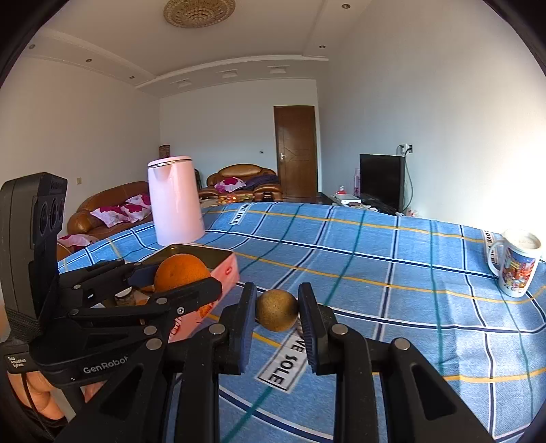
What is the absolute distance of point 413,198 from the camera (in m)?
1.409

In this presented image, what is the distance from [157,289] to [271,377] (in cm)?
12.7

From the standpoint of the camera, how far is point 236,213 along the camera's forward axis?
22.19 inches

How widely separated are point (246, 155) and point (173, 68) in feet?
7.997

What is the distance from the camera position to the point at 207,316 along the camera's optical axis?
24.7cm

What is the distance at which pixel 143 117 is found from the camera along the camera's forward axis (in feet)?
10.171

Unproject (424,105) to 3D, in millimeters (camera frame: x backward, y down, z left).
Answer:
(-1011, -939, -1079)

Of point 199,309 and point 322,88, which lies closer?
point 199,309

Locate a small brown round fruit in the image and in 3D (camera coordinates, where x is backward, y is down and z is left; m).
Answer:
(277,310), at (-0.110, 0.041, -0.001)

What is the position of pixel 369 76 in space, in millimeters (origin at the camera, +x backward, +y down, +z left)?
(-1633, -1728, -1025)

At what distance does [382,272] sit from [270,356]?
0.749 feet

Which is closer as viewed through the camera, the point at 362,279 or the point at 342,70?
the point at 362,279

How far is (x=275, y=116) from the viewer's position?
3930 mm

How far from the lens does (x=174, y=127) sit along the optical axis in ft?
12.418

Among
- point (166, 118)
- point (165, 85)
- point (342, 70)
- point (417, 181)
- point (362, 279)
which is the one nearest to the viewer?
point (362, 279)

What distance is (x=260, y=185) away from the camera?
357.8cm

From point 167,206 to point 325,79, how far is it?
13.250 ft

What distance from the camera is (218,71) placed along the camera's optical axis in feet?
9.651
